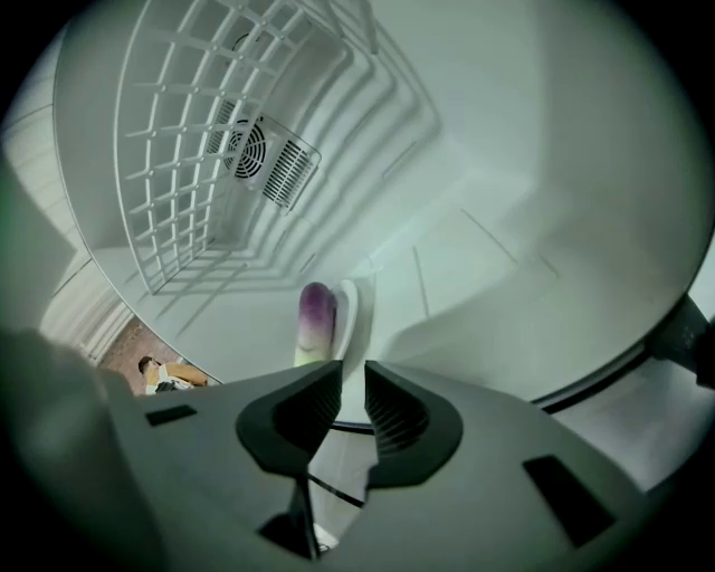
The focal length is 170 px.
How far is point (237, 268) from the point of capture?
263 mm

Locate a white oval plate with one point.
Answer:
(348, 313)

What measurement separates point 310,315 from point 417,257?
0.447 feet

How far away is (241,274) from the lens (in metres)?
0.264

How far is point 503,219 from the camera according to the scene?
9.7 cm

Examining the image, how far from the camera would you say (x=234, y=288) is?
0.243 metres

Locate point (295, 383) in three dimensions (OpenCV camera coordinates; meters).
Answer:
(-0.028, 0.047, 0.068)

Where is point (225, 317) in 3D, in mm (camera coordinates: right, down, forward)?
(-196, 53, 213)

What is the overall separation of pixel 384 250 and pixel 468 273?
0.137 m

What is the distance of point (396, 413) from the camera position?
0.071 m

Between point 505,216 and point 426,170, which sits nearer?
point 505,216

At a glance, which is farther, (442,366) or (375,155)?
(375,155)

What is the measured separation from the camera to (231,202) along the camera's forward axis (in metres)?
0.221

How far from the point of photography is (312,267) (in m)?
0.284

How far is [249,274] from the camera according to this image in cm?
27.4

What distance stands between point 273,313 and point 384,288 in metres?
0.199

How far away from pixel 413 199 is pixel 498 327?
16.9 centimetres

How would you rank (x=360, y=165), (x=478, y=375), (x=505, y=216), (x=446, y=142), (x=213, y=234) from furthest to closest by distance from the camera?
(x=213, y=234) → (x=360, y=165) → (x=446, y=142) → (x=505, y=216) → (x=478, y=375)
